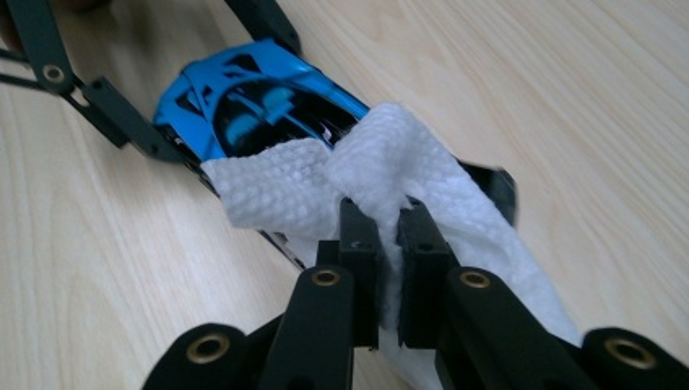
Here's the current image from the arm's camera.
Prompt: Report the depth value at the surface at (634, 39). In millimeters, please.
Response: Around 199 millimeters

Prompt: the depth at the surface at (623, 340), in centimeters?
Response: Around 5.5 centimeters

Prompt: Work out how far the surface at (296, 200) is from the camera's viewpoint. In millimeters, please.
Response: Around 91 millimeters

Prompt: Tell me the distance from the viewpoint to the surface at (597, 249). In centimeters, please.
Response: Around 14.5 centimeters

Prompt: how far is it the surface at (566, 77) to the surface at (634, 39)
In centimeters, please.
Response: Around 5.6 centimeters

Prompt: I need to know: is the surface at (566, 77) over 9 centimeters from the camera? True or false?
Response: True

